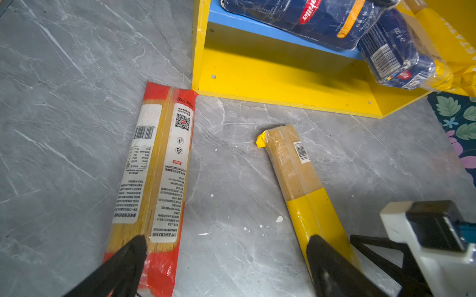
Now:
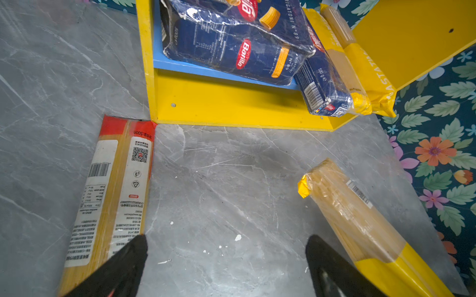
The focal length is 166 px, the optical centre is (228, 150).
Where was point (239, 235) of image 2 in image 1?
[281, 217]
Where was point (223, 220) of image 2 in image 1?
[263, 198]
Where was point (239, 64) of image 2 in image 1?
[304, 18]
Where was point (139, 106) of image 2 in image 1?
[179, 76]
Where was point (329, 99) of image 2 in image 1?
[408, 62]
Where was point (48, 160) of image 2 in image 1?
[95, 121]
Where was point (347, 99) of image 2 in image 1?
[429, 65]
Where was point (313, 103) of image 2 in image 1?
[384, 69]
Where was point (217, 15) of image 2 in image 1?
out of view
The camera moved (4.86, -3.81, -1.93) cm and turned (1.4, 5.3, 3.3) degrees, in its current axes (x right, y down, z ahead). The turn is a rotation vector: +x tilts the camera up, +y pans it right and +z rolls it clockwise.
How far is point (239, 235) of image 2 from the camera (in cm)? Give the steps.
Match in image 1: (281, 217)
Lens distortion: small
Without the rotation = (281, 217) rotated by (-1.4, -5.3, -3.3) degrees = (269, 217)
Disparity in x = 269 - 239 = 30 px
Pixels from centre = 269 - 228 = 41 px
Depth = (focal length · move right - pixels from centre · move ahead) / disparity = (166 · 4.86 - 41 · (-1.93)) / 30 = (806.76 - (-79.13)) / 30 = 885.89 / 30 = 29.5 cm
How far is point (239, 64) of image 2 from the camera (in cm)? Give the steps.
Match in image 1: (304, 18)
Lens distortion: small, but non-square pixels can throw off triangulation
Depth ≈ 22.8 cm
